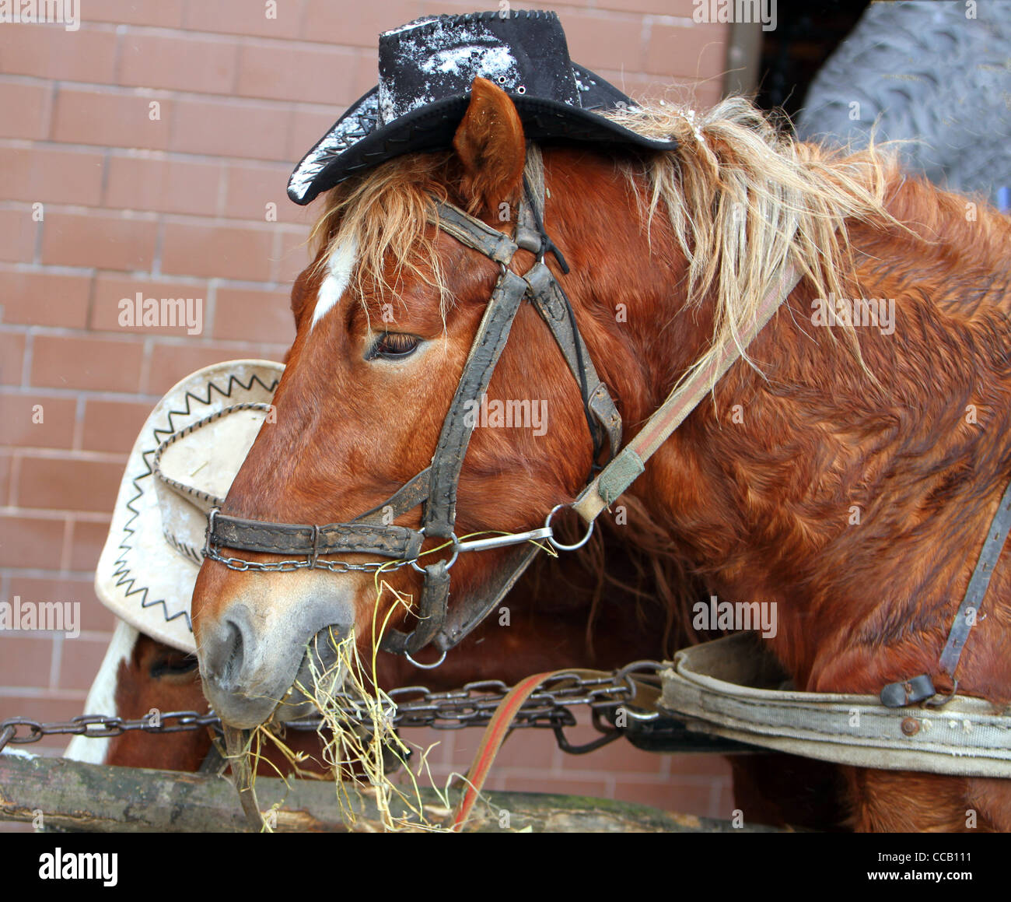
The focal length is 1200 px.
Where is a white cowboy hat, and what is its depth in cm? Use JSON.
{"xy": [180, 493], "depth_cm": 132.4}
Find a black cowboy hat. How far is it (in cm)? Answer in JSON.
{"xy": [446, 83], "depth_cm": 108.0}
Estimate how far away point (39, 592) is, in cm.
177.9
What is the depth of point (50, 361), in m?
1.771
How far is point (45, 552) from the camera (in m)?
1.778
